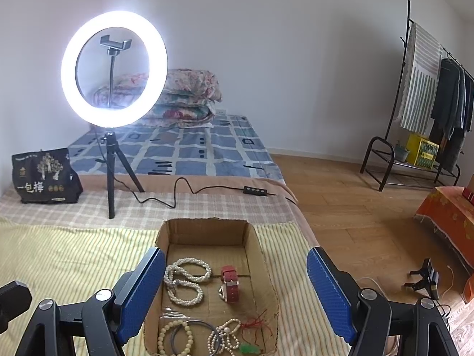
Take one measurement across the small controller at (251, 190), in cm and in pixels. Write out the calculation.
Real span: about 7.3 cm
Opposite edges: (242, 189), (267, 193)
Span in the image = sqrt((267 - 242)^2 + (193 - 189)^2) = 25 px
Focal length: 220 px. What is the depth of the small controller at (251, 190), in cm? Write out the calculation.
Distance = focal length * real span / span in the image = 220 * 7.3 / 25 = 64.2 cm
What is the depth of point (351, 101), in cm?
165.6
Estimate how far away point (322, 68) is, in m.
1.50
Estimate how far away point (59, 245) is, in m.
0.36
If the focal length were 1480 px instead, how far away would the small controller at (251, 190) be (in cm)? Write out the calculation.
Distance = focal length * real span / span in the image = 1480 * 7.3 / 25 = 432.2 cm
